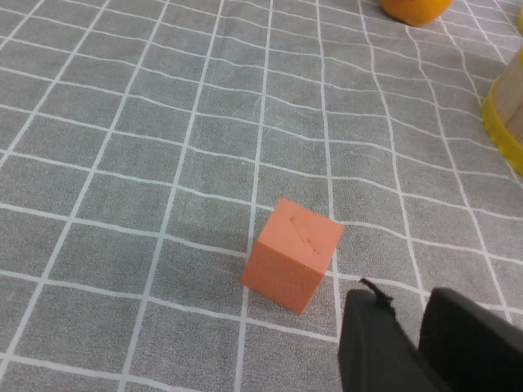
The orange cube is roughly 1.3 inches across.
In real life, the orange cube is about 1.9 inches long.
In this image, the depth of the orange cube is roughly 8.9 inches.
